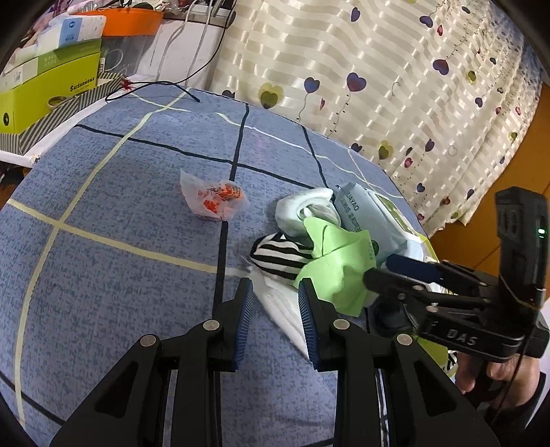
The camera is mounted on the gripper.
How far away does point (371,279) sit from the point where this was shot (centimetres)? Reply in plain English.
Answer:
The depth of point (371,279) is 15.3 cm.
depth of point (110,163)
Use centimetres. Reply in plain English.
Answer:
From the lens, point (110,163) is about 18.1 cm away.
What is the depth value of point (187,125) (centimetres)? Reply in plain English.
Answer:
The distance from the camera to point (187,125) is 29.3 cm.
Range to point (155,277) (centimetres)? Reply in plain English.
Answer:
Point (155,277) lies at roughly 14.2 cm from the camera.
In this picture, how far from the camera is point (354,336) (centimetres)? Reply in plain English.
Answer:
The picture puts point (354,336) at a depth of 7.0 cm.
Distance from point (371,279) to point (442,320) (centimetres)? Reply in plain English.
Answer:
The distance separating point (442,320) and point (371,279) is roughly 7.3 cm.
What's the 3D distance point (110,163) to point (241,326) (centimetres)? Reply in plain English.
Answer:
Taking depth into account, point (110,163) and point (241,326) are 23.3 cm apart.
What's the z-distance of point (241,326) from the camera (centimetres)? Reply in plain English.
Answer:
The range from the camera to point (241,326) is 8.3 cm.
